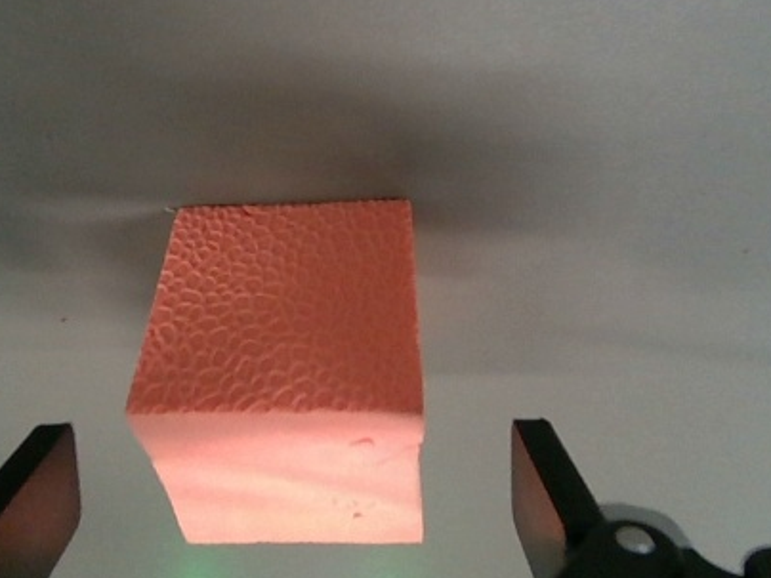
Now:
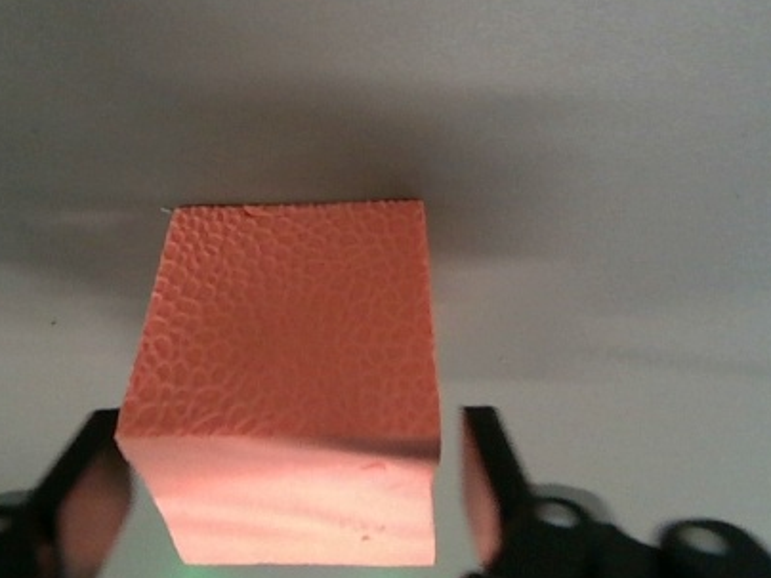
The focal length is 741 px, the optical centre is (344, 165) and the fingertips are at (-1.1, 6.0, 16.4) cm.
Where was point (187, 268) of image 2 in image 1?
[190, 262]
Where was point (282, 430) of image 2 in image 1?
[278, 407]
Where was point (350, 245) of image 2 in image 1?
[341, 240]
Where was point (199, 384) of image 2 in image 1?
[201, 366]
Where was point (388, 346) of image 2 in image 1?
[376, 331]
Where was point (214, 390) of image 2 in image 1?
[215, 371]
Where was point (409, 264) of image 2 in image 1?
[396, 257]
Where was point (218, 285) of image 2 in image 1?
[219, 277]
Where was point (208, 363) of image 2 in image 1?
[210, 347]
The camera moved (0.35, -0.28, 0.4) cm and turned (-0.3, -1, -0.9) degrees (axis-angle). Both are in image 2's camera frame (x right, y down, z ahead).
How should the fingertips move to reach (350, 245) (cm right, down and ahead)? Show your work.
Same point in image 1: (341, 240)
Lens distortion: small
Without the rotation = (341, 240) rotated by (0.3, 1, 0.9) degrees = (353, 236)
Parallax in y = 236 - 245 = -9 px, too small to triangulate
Depth ≈ 17.3 cm
Right of the camera = (x - centre x) × depth / focal length = (350 - 344) × 17.3 / 741 = 0.1 cm
Down from the camera = (y - centre y) × depth / focal length = (245 - 165) × 17.3 / 741 = 1.9 cm
Offset = (right, down, depth) - fingertips = (0.1, 1.9, 17.3) - (-1.1, 6.0, 16.4) = (1.2, -4.1, 0.9) cm
Is that point where the fingertips would close? no
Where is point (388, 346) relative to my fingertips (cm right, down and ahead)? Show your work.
Same point in image 1: (376, 331)
Lens distortion: small
Without the rotation = (376, 331) rotated by (0.3, 1, 0.9) degrees = (386, 328)
Parallax in y = 328 - 346 = -18 px
Pixels from centre = 328 - 165 = 163 px
Depth = (focal length × move down - pixels from centre × move ahead) / parallax = (741 × (-0.28) - 163 × 0.4) / (-18) = (-207.48 - 65.2) / (-18) = -272.68 / (-18) = 15.1 cm
Right of the camera = (x - centre x) × depth / focal length = (388 - 344) × 15.1 / 741 = 0.9 cm
Down from the camera = (y - centre y) × depth / focal length = (346 - 165) × 15.1 / 741 = 3.7 cm
Offset = (right, down, depth) - fingertips = (0.9, 3.7, 15.1) - (-1.1, 6.0, 16.4) = (2.0, -2.3, -1.3) cm
Is that point where the fingertips would close? no
